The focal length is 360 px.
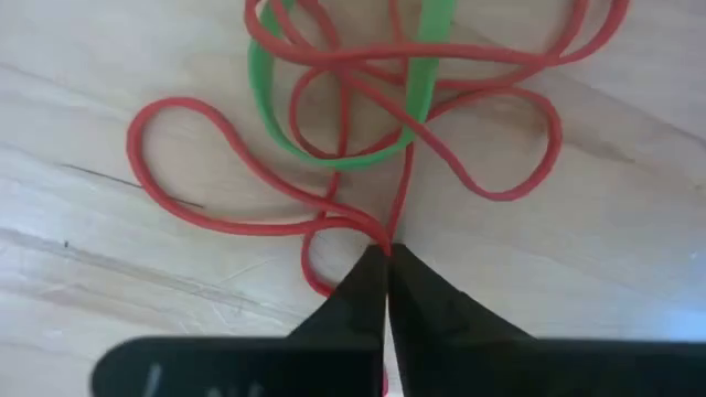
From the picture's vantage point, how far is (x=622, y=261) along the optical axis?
103 millimetres

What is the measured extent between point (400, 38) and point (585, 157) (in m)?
0.05

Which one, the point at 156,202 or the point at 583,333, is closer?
the point at 156,202

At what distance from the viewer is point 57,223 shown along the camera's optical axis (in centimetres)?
8.9

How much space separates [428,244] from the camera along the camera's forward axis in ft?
0.32

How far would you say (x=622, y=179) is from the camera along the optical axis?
0.09 meters

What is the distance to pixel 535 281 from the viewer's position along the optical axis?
0.347 feet

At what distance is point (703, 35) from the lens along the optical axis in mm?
75

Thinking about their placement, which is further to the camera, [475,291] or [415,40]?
[475,291]

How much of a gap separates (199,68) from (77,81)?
0.03 m

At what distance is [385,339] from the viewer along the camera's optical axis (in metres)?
0.11

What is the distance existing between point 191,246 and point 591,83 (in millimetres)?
104

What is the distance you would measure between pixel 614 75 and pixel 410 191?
52 millimetres

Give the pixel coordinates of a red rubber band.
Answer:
[389,234]

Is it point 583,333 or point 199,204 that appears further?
point 583,333

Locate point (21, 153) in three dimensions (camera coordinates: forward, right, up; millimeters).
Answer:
(80, -74, 10)

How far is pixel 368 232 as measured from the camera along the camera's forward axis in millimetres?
96

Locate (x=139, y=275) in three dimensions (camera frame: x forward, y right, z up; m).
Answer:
(0.097, -0.058, -0.021)
